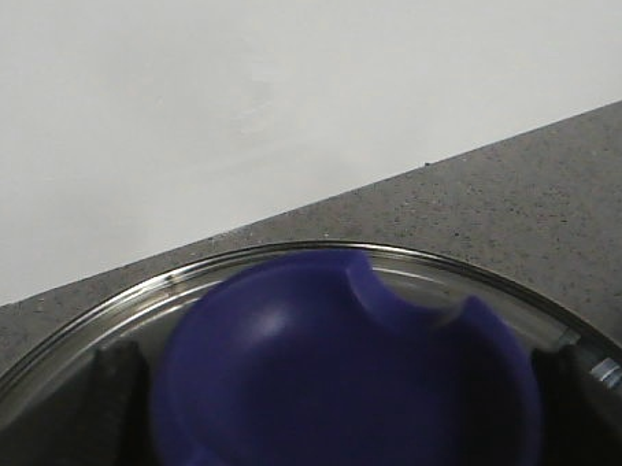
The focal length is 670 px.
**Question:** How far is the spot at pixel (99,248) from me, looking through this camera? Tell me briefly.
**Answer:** It's 39.7 cm away.

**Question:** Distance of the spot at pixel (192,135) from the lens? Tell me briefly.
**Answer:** Roughly 38.2 cm from the viewpoint.

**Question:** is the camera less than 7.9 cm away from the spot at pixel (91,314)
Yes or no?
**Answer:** No.

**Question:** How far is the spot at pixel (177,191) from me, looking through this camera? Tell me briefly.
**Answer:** Somewhere near 40.1 cm.

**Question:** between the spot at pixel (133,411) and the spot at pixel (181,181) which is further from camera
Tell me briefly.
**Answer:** The spot at pixel (181,181), it's more distant.

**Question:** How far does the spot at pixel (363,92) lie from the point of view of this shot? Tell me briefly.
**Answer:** I'd estimate 42.8 cm.

